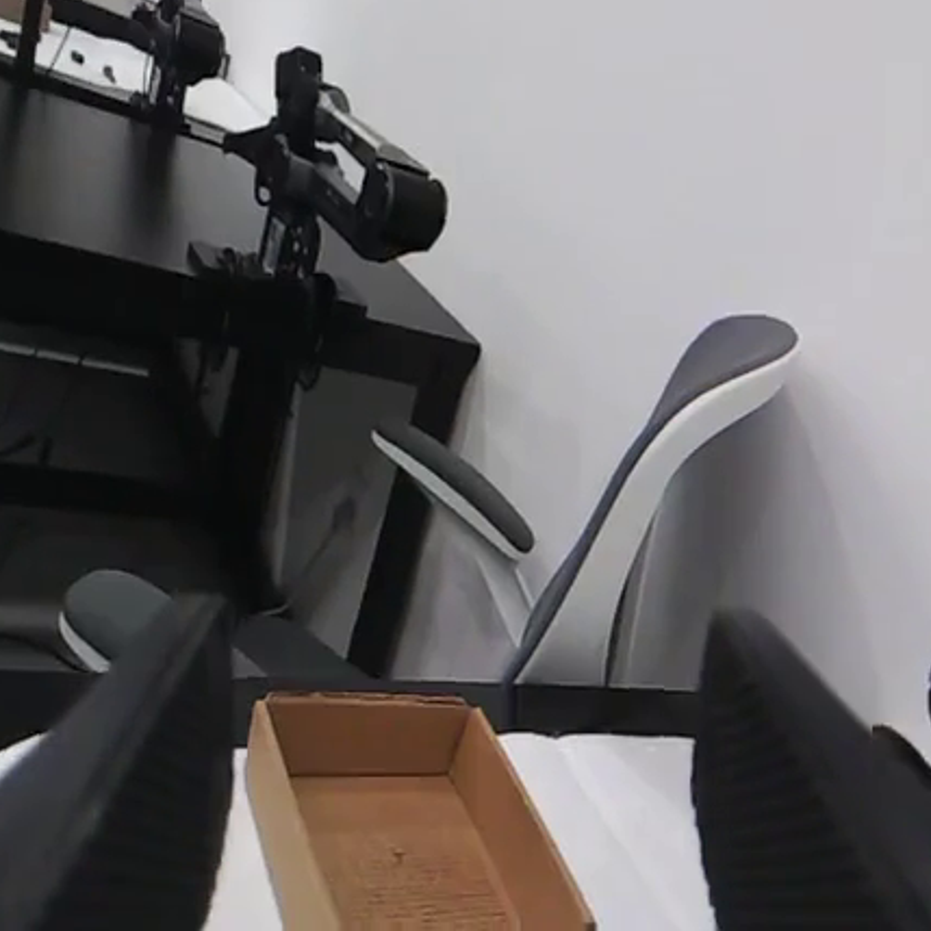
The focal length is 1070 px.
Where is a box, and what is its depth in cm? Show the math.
Location: (415, 825)
Edges: (254, 812), (537, 812)
Apparent span = 537 − 254 = 283 px
Actual span ≈ 12.3 cm
Distance = focal length × actual span / apparent span = 1070 × 12.3 / 283 = 46.5 cm
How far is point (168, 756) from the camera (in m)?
0.097
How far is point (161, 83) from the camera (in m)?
1.482
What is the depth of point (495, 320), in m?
1.131
